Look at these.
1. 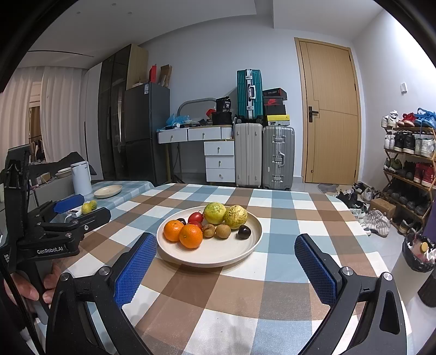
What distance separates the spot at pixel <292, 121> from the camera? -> Looks like 2.27 m.
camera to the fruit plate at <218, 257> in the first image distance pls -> About 0.29 m from the camera.
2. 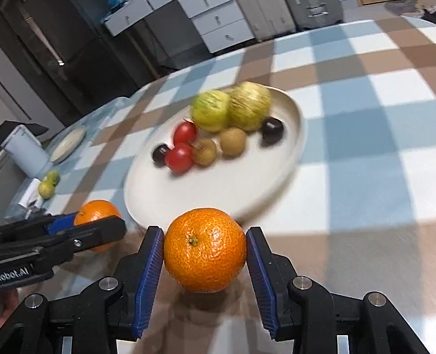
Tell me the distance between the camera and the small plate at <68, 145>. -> 0.99 m, roughly.
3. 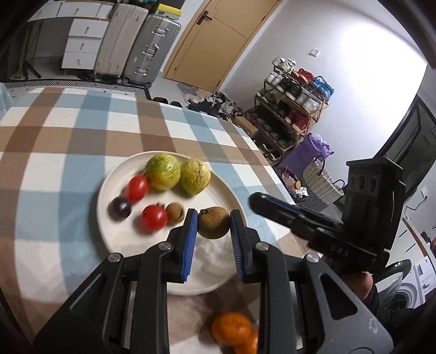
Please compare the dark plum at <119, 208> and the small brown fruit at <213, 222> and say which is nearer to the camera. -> The small brown fruit is the nearer one.
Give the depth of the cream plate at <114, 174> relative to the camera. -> The camera is 0.22 m from the cream plate at <114, 174>.
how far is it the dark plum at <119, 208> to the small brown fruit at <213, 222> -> Straight line: 0.13 m.
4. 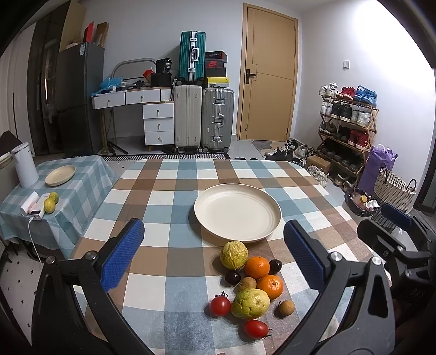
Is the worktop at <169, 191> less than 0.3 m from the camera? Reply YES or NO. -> NO
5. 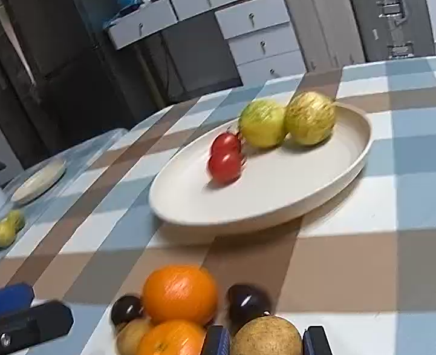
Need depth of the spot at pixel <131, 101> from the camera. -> It's roughly 2.52 m from the lens.
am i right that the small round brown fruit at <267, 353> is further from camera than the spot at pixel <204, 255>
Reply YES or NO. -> NO
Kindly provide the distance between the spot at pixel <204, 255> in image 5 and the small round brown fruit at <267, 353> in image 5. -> approx 0.19 m
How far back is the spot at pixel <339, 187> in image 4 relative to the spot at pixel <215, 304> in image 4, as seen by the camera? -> The gap is 1.43 m.
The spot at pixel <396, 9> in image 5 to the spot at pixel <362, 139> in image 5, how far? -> approx 1.75 m
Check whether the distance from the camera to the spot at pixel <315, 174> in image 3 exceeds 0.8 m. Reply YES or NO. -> YES
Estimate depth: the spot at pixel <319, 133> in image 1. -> Depth: 2.25 m.
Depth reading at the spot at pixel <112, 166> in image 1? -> 2.68 m.
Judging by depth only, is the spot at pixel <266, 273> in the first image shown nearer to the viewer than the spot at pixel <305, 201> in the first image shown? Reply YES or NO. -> YES
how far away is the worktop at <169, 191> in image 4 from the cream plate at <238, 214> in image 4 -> I'd say 0.24 m.
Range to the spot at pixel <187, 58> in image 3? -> The depth is 2.12 m.
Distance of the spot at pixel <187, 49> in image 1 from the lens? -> About 2.17 m from the camera.
